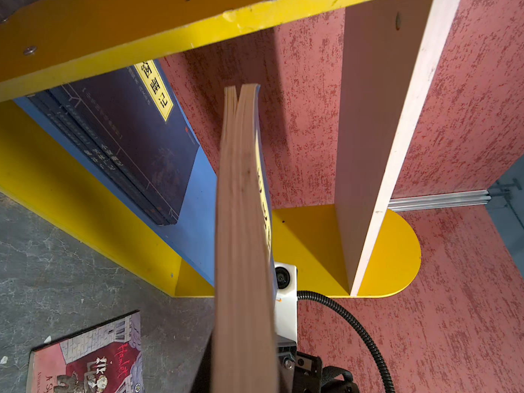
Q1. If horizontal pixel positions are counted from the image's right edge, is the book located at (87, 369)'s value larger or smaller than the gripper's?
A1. larger

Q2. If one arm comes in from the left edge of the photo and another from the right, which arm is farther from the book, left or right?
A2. right

